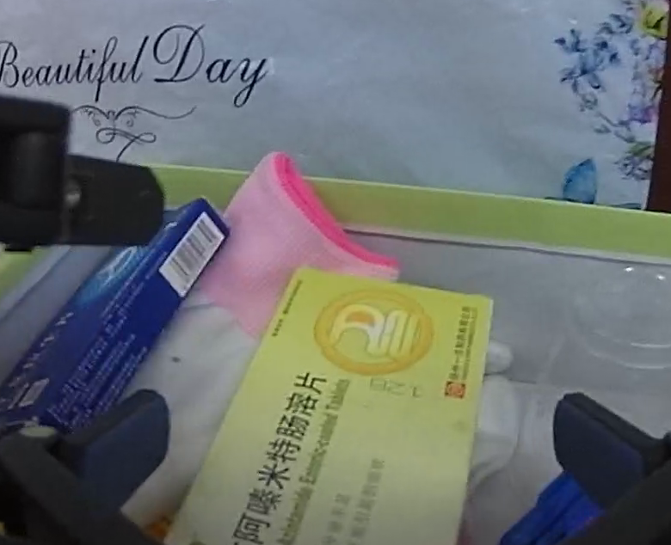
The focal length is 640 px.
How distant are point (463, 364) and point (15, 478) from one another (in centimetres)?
12.8

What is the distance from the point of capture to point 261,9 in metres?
0.24

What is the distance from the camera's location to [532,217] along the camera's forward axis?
21.4 cm

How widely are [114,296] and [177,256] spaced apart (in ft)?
0.09

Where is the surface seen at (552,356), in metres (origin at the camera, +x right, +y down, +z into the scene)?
(0.085, 0.034, 0.241)

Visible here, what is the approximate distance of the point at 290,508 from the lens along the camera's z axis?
14.5 cm

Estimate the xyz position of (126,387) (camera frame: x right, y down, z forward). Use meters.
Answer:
(-0.064, 0.035, 0.187)

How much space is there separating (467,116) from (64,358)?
0.17 meters

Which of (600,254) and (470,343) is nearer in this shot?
(470,343)

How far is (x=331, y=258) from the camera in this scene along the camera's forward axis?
0.22 metres

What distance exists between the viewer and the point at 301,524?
14.1cm

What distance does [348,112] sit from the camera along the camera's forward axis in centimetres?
24.6

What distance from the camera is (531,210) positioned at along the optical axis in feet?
0.70

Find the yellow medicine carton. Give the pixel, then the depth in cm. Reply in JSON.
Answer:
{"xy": [358, 416], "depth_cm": 16.5}

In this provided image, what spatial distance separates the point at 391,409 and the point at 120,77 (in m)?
0.20

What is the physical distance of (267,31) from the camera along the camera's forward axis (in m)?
0.24

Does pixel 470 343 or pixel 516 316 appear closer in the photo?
pixel 470 343

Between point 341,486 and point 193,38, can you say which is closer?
point 341,486

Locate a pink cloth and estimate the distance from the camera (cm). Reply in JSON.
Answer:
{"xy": [285, 235], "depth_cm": 22.2}
